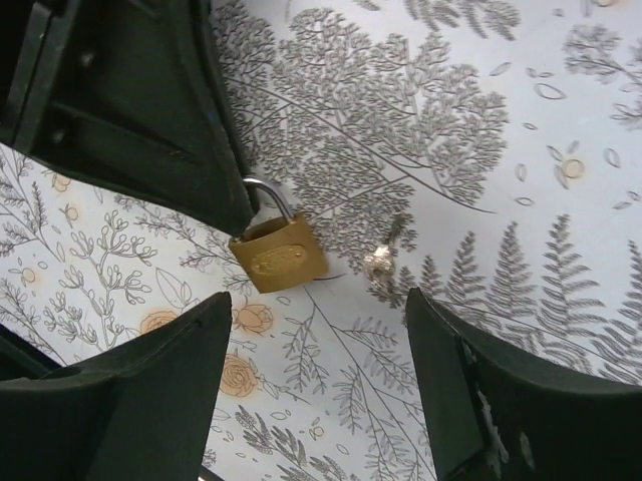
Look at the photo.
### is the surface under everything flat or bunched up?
It's lying flat.

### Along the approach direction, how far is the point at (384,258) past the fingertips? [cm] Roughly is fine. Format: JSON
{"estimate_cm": 3}

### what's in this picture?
A small brass padlock next to the tip of a black object, on a white surface printed with ferns and flowers, with black gripper fingers in the foreground.

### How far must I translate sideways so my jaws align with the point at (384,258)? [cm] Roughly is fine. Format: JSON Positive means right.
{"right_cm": 3}

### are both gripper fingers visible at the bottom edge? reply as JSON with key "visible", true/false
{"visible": true}

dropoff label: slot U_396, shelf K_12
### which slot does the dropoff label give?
The slot is U_396.

